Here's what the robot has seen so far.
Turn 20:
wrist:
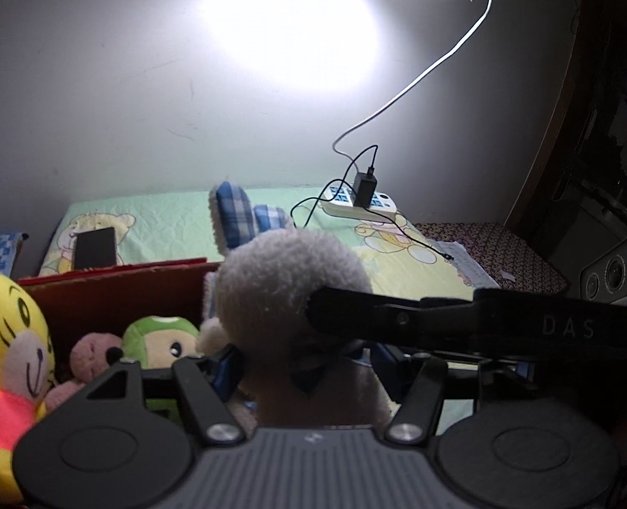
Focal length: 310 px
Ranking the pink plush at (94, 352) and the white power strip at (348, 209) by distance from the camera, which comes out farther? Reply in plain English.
Of the pair the pink plush at (94, 352) and the white power strip at (348, 209), the one farther out is the white power strip.

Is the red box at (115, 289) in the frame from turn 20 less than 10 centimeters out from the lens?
no

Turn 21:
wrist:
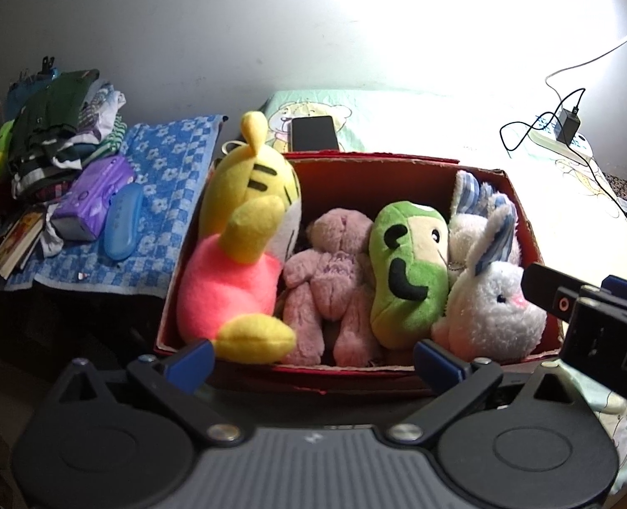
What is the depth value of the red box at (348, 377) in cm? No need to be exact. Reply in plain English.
The red box at (348, 377) lies at roughly 17 centimeters from the camera.

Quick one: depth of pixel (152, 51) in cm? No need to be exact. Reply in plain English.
The image puts pixel (152, 51) at a depth of 52 centimeters.

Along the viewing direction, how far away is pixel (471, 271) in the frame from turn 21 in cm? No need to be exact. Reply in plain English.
The camera sees pixel (471, 271) in the frame from turn 21 at a depth of 19 centimeters.

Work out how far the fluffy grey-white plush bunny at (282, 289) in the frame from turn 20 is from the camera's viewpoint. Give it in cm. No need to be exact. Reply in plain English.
The estimated depth of the fluffy grey-white plush bunny at (282, 289) in the frame from turn 20 from the camera is 12 centimeters.

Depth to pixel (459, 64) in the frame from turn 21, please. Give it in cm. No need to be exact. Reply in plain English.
Pixel (459, 64) in the frame from turn 21 is at a depth of 52 centimeters.

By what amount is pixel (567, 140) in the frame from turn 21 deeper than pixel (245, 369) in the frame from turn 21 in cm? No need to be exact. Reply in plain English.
Seen from the camera, pixel (567, 140) in the frame from turn 21 lies further off than pixel (245, 369) in the frame from turn 21 by about 28 centimeters.

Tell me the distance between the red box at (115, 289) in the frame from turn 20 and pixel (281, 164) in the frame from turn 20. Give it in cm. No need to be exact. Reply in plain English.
Measured in 3D, the distance from the red box at (115, 289) in the frame from turn 20 to pixel (281, 164) in the frame from turn 20 is 54 centimeters.

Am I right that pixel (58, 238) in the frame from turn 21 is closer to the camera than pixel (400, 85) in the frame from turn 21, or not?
yes

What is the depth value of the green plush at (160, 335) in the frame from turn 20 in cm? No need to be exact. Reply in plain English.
The depth of the green plush at (160, 335) in the frame from turn 20 is 20 centimeters.

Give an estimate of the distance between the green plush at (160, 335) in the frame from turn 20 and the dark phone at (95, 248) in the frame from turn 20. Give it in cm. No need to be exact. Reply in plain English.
The dark phone at (95, 248) in the frame from turn 20 lies at a distance from the green plush at (160, 335) in the frame from turn 20 of about 31 centimeters.

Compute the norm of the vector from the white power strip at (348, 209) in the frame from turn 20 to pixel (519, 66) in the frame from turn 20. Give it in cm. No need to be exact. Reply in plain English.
Between the white power strip at (348, 209) in the frame from turn 20 and pixel (519, 66) in the frame from turn 20, the distance is 89 centimeters.

